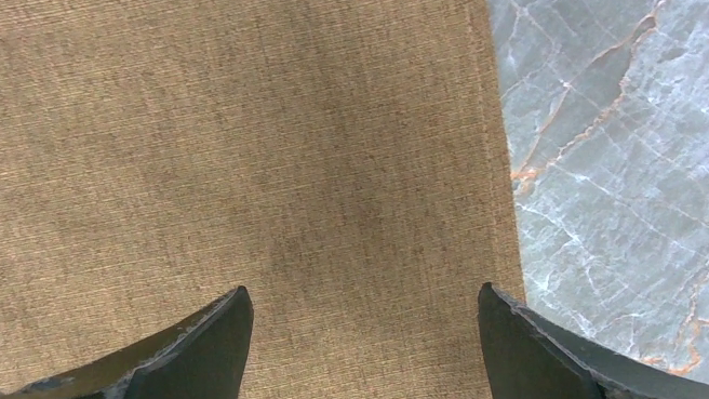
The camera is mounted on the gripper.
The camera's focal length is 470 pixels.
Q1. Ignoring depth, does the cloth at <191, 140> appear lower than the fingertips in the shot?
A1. No

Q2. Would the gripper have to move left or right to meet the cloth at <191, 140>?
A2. Left

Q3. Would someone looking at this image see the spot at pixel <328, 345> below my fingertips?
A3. Yes

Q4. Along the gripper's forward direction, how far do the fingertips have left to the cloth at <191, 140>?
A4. Around 5.3 cm

